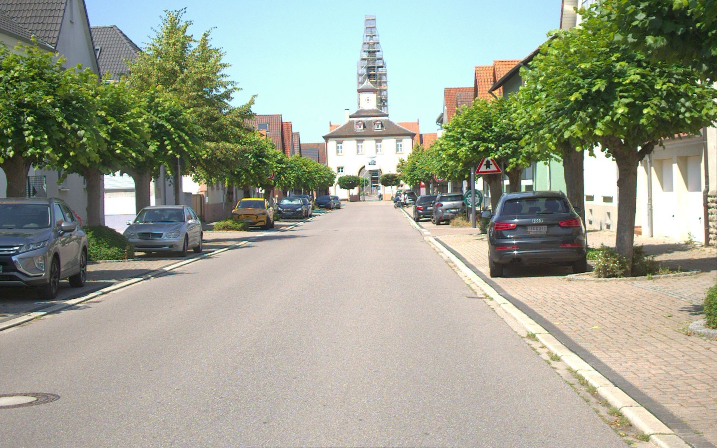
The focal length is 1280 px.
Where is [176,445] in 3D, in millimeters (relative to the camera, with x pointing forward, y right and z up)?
(7782, -1092, -1368)

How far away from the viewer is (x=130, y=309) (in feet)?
61.1

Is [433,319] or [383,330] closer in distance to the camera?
[383,330]

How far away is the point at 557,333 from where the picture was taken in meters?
14.3

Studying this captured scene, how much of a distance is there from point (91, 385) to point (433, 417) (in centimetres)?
317

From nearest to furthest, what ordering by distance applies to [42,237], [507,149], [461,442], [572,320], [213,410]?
1. [461,442]
2. [213,410]
3. [572,320]
4. [42,237]
5. [507,149]

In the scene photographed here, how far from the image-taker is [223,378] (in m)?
10.6

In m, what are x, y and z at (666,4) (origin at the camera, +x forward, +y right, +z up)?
(13.26, 3.21, 2.22)

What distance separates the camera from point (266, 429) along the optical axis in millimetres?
8283

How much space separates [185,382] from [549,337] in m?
5.08

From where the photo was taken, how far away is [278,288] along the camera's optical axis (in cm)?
2159

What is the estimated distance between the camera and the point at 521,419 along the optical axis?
8836 mm

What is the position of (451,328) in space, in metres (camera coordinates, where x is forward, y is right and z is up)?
(14.97, 1.11, -1.26)

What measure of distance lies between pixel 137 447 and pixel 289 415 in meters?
1.31

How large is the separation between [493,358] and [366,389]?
2.47m

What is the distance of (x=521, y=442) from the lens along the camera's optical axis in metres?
8.05

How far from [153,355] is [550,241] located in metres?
12.4

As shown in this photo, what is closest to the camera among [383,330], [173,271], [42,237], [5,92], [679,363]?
[679,363]

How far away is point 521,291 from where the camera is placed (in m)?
20.7

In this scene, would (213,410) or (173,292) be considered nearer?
(213,410)

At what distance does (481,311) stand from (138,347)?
18.6 ft

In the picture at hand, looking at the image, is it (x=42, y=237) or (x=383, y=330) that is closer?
(x=383, y=330)

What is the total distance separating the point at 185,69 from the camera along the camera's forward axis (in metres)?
45.8
